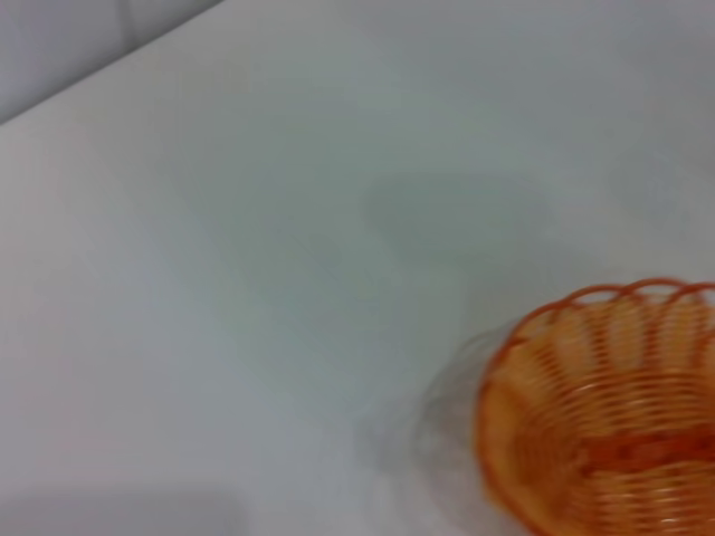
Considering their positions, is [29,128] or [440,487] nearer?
[440,487]

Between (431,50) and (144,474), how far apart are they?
12.58 inches

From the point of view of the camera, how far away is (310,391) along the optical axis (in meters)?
0.324

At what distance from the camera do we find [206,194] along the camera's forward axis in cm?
37.3

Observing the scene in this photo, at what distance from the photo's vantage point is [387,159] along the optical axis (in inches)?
15.91

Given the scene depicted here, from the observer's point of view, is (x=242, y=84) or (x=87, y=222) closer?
(x=87, y=222)

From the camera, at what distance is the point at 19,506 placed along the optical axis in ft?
0.926

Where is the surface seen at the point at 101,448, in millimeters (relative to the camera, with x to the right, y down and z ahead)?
(-108, 77, 298)

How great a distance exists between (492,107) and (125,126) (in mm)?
225

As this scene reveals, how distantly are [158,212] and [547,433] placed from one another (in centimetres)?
22.5

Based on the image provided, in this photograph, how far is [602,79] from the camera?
466mm

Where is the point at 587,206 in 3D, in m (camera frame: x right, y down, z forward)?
(0.141, -0.039, 0.406)

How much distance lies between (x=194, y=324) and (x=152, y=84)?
0.535ft

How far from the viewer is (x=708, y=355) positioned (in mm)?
324

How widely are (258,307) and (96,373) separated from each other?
0.265 ft

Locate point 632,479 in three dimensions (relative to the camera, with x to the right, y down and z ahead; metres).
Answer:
(0.125, 0.092, 0.303)

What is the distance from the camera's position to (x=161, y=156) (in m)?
0.382

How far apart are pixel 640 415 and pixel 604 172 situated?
0.551 feet

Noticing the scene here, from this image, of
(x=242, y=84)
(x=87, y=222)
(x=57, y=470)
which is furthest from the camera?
(x=242, y=84)

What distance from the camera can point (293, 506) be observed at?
29.7 centimetres

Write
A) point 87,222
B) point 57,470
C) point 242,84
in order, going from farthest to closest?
1. point 242,84
2. point 87,222
3. point 57,470

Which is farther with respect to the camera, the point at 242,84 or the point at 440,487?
the point at 242,84

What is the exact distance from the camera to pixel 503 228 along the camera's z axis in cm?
39.0
